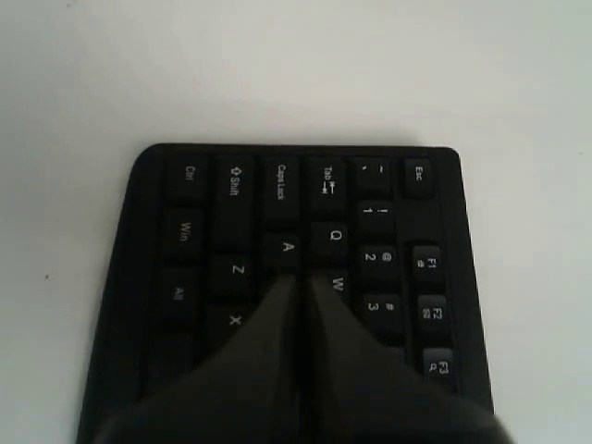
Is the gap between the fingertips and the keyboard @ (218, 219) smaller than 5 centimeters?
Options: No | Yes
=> No
